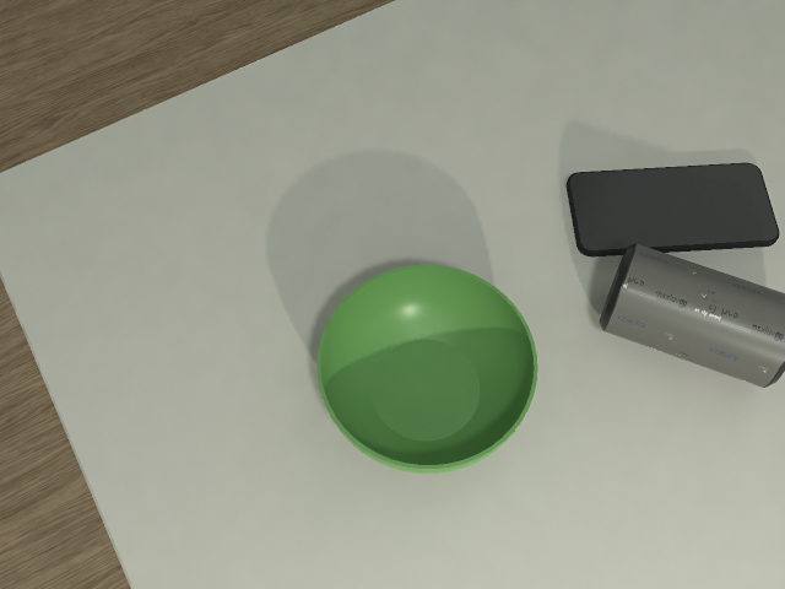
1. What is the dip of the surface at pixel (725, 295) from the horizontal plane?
Approximately 4 degrees
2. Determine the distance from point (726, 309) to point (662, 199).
Approximately 13.7 cm
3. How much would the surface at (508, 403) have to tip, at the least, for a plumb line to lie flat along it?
Approximately 41 degrees
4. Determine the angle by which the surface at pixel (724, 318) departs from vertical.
Approximately 66 degrees
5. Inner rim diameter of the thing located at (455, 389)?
Approximately 14.0 cm
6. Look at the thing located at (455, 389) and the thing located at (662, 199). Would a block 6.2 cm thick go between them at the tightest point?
Yes
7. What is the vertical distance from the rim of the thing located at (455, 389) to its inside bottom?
Approximately 5.1 cm
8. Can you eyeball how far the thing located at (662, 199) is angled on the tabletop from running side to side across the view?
Approximately 3 degrees
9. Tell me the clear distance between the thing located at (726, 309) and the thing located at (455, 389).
Approximately 5.8 cm
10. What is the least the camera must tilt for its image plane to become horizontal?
Approximately 27 degrees
